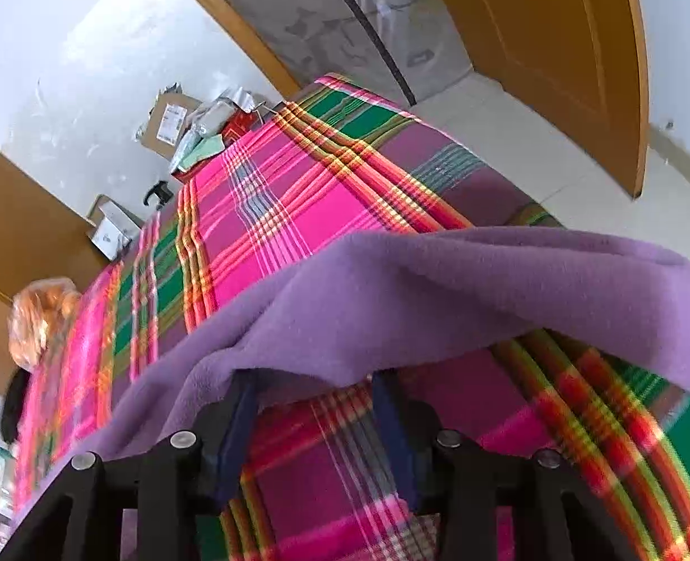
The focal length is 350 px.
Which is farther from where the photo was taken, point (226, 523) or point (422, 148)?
point (422, 148)

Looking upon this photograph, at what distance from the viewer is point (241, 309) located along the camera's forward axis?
0.458 feet

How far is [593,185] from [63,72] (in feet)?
5.792

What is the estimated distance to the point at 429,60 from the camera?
4.335 ft

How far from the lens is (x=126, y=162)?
1061mm

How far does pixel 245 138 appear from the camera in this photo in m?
0.348

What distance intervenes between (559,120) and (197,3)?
1261 millimetres

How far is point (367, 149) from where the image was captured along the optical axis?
214mm

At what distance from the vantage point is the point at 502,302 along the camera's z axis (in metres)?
0.090

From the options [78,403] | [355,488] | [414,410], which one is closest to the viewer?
[414,410]

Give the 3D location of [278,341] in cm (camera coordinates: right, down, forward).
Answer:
(-2.2, 2.1, 11.5)

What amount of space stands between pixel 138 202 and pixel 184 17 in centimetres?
75.8

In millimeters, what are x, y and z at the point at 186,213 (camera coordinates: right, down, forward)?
(-162, -70, 324)

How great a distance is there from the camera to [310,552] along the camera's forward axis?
3.95 inches

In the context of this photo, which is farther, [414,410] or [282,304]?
[282,304]

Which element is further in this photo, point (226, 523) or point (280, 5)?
point (280, 5)

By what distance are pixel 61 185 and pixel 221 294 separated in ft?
4.519

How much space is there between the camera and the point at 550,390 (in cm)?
9.4

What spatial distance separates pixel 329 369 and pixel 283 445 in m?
0.051

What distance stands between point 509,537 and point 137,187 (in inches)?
56.94

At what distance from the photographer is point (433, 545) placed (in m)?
0.084

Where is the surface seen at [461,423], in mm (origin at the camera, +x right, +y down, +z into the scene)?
(40, 48, 105)

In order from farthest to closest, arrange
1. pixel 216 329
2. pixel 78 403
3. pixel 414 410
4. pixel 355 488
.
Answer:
pixel 78 403
pixel 216 329
pixel 355 488
pixel 414 410
